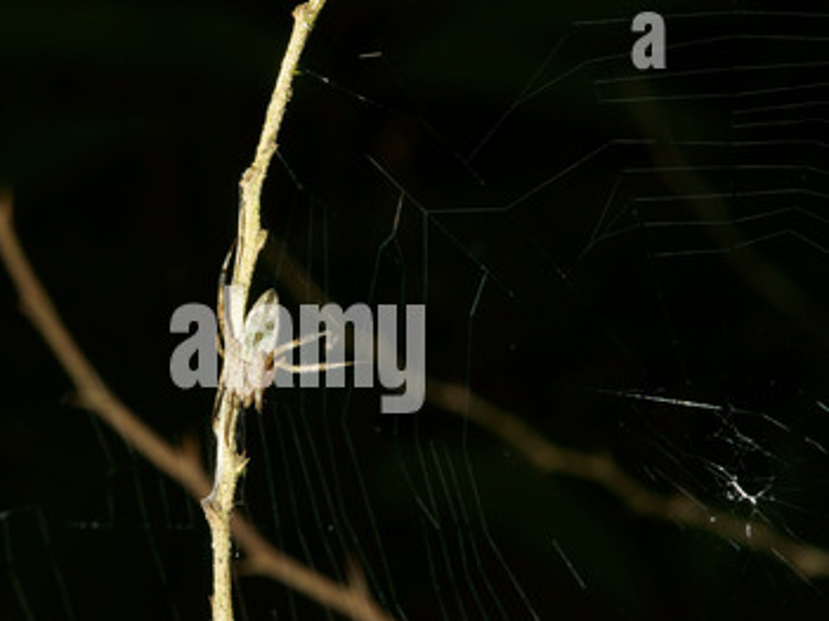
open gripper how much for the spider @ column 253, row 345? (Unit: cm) 1.3 centimetres
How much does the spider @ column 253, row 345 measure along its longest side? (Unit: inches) 0.8 inches
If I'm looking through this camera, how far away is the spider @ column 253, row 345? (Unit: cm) 23.9 centimetres
